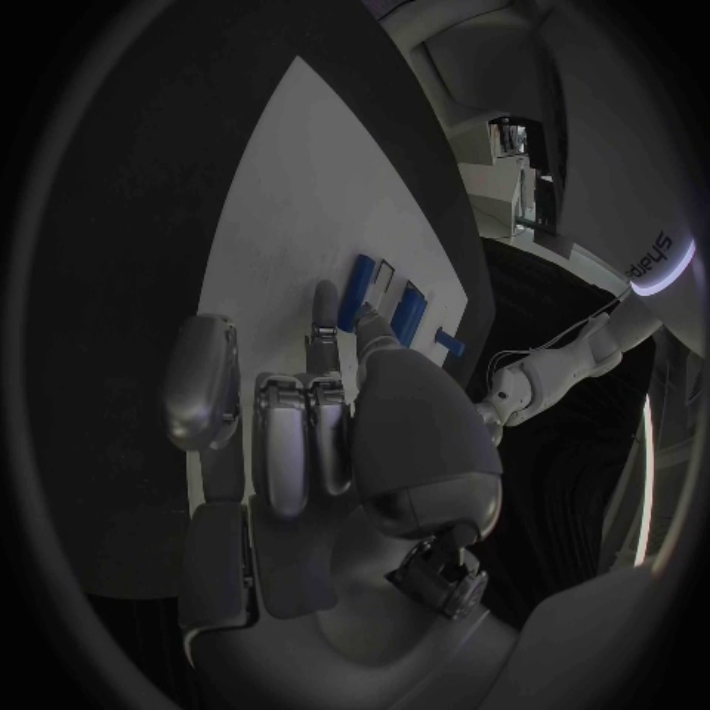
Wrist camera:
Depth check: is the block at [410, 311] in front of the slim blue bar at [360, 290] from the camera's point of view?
No.
